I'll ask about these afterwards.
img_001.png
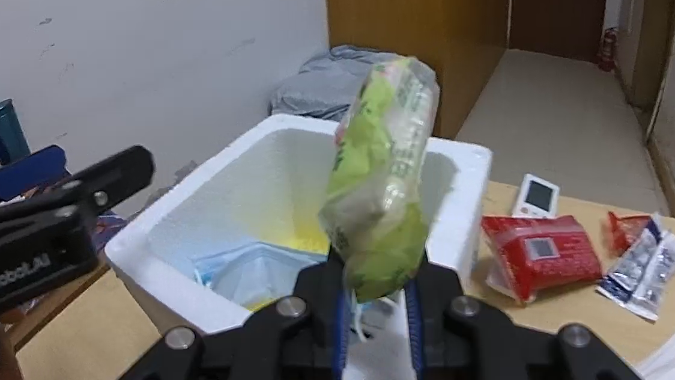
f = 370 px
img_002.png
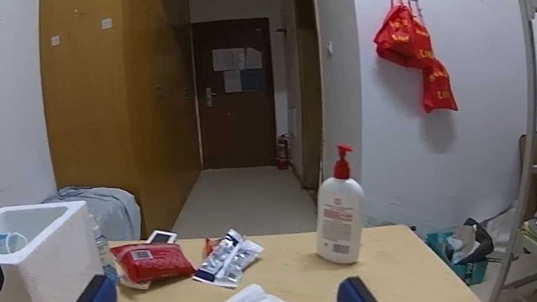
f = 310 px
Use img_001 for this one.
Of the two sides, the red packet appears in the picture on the right.
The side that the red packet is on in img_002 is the left.
